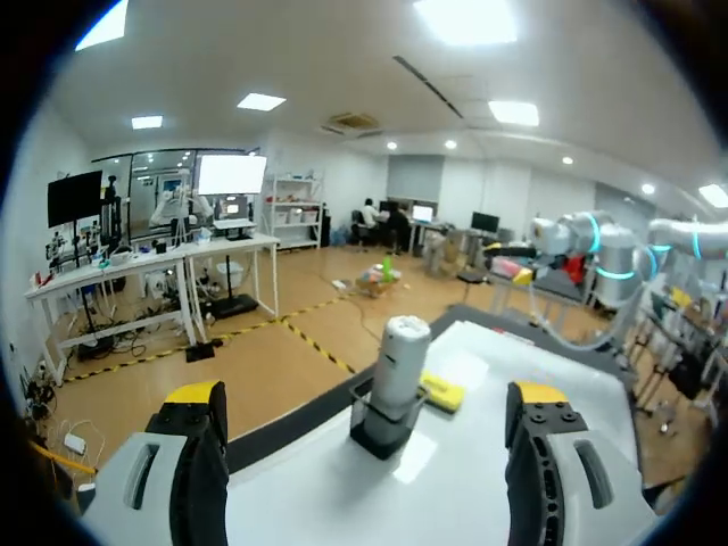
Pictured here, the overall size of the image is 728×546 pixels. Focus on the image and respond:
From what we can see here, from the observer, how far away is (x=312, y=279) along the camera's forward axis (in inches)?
128.96

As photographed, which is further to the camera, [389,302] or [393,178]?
[393,178]

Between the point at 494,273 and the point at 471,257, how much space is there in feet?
11.501

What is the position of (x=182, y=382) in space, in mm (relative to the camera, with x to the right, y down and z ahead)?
(-1234, 670, 1128)

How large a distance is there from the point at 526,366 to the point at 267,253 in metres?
4.593

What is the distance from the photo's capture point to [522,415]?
72 mm

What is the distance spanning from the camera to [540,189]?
372.8 cm

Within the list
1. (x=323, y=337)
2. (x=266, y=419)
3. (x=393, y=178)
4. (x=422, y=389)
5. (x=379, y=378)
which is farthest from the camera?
(x=393, y=178)

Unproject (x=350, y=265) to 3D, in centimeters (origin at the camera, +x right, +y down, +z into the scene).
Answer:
(-32.0, -26.7, 409.7)

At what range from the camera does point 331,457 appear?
0.851ft

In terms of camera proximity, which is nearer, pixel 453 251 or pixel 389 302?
pixel 389 302

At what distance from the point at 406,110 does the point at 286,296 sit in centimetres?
317.8

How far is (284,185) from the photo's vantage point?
4.526 meters

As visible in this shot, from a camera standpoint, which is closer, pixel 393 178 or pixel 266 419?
pixel 266 419

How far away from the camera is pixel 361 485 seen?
22.2 cm

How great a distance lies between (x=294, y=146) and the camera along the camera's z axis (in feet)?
14.120

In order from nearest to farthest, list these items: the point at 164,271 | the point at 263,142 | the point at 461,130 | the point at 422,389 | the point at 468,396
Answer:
the point at 422,389 < the point at 468,396 < the point at 164,271 < the point at 461,130 < the point at 263,142

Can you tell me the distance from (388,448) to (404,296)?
2.789 meters

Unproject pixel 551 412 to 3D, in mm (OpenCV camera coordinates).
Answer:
(73, 53, 65)

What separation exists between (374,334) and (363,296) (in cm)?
86.5

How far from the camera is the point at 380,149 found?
5173 mm

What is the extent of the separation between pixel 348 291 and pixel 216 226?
1.732 metres

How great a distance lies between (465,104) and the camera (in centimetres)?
234.4
